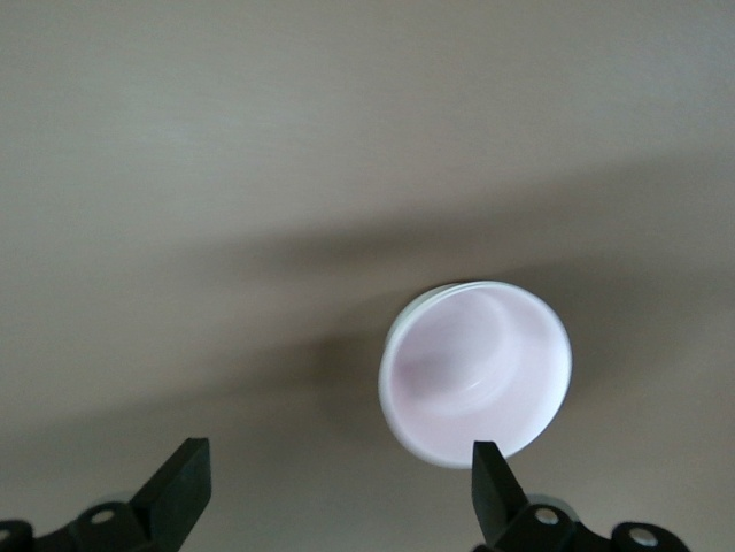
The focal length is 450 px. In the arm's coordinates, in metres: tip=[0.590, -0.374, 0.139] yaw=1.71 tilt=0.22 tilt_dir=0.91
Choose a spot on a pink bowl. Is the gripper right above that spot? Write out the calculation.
Pink bowl: pixel (477, 368)
Spot straight below the gripper: (322, 319)
Error right in the image ~ 0.109 m
Error up in the image ~ -0.042 m
Image right, in the arm's axes = (cos(yaw), sin(yaw)) = (cos(1.71), sin(1.71)) = (-0.139, 0.990)
Image up, in the arm's axes = (-sin(yaw), cos(yaw)) = (-0.990, -0.139)
Move = error right * image right + error up * image up = 0.109 * (-0.139, 0.990) + (-0.042) * (-0.990, -0.139) = (0.026, 0.114) m
Goal = tip + move = (0.590, -0.374) + (0.026, 0.114) = (0.616, -0.260) m
Length of the move = sqrt(0.026**2 + 0.114**2) = 0.117 m
Lined up (within 0.02 m)? 0.117 >= 0.02, so no
